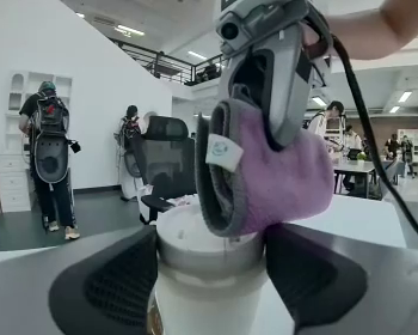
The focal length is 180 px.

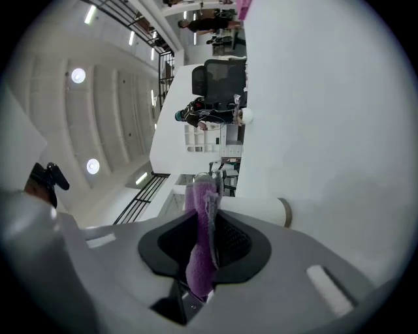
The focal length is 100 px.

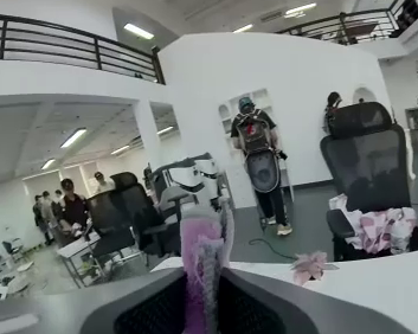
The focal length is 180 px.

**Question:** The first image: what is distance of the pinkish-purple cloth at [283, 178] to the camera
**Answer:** Close to 11.3 cm.

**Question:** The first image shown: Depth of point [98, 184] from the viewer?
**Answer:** Roughly 303.4 cm from the viewpoint.

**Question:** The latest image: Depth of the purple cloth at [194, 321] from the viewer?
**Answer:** Somewhere near 8.3 cm.

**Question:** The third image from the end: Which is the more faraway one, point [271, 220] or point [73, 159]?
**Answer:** Farther: point [73, 159]

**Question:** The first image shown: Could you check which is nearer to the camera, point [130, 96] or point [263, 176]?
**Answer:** Pretty sure it's point [263, 176].

